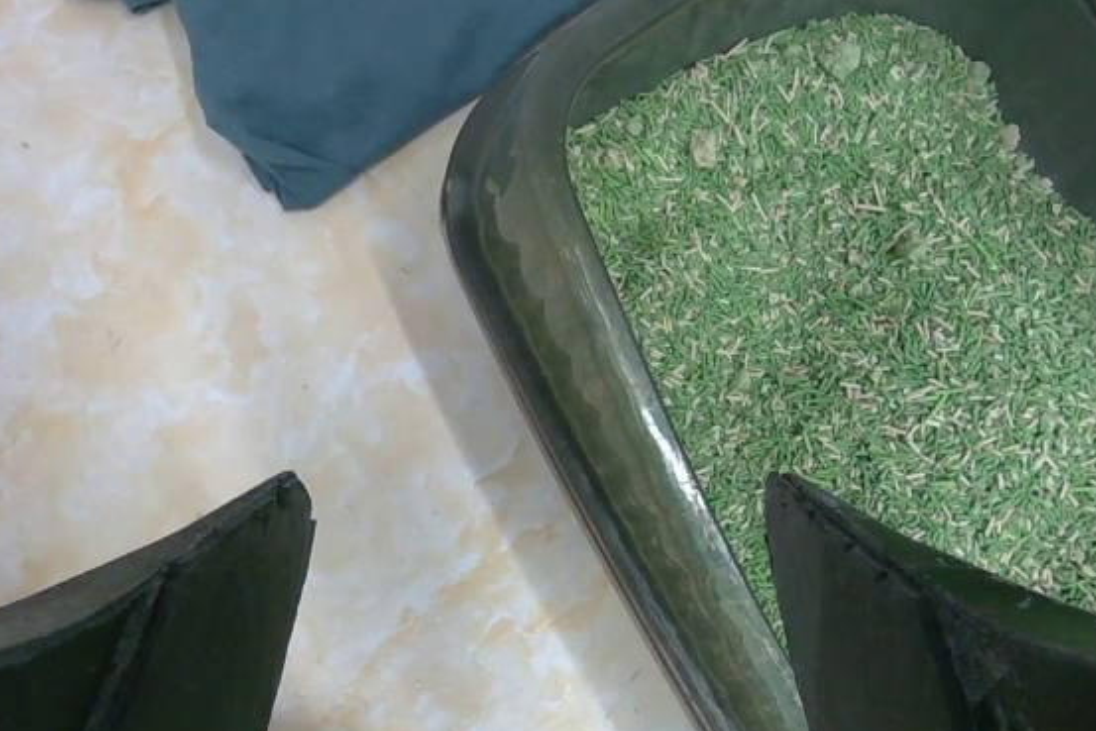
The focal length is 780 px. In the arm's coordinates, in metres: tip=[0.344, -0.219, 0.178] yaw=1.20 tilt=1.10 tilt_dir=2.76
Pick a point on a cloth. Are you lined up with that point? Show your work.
Cloth: at (345, 32)
Spot straight below the gripper: (536, 534)
Offset right in the picture ≈ -0.077 m
Offset up in the picture ≈ 0.194 m
Picture right, in the arm's axes = (cos(yaw), sin(yaw)) = (cos(1.20), sin(1.20)) = (0.362, 0.932)
Picture up, in the arm's axes = (-sin(yaw), cos(yaw)) = (-0.932, 0.362)
Move = offset right * picture right + offset up * picture up = -0.077 * (0.362, 0.932) + 0.194 * (-0.932, 0.362) = (-0.209, -0.002) m
Target = tip + move = (0.344, -0.219) + (-0.209, -0.002) = (0.135, -0.221) m
Distance to move = sqrt((-0.209)^2 + (-0.002)^2) = 0.209 m
Lined up (within 0.02 m)? 0.209 >= 0.02, so no
